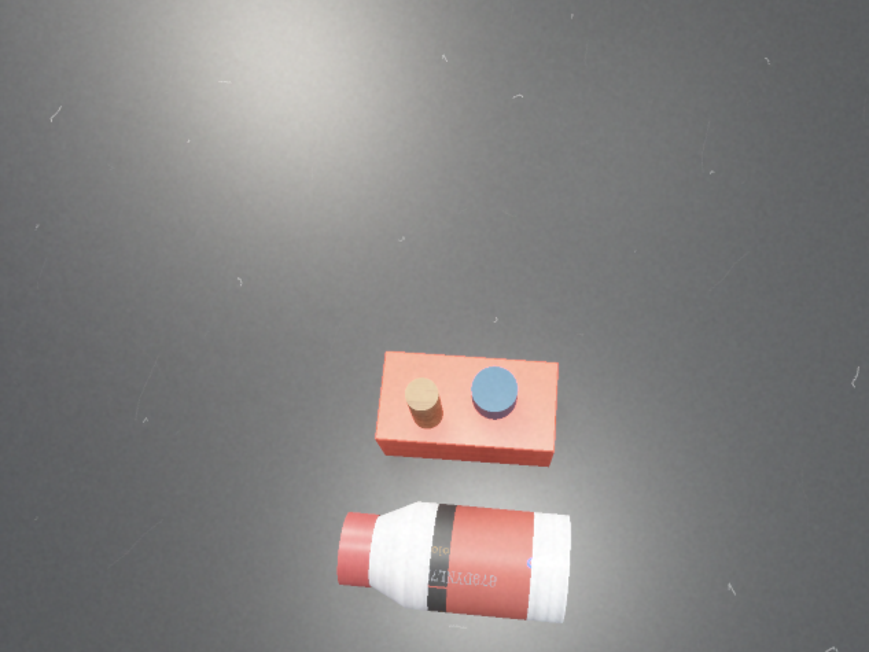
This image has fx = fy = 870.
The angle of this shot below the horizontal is 71°.
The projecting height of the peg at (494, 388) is 0.6 inches.
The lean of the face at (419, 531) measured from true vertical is 69°.
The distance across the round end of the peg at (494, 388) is 0.8 inches.
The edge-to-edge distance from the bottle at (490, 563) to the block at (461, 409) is 0.9 inches.
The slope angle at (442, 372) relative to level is 0°.
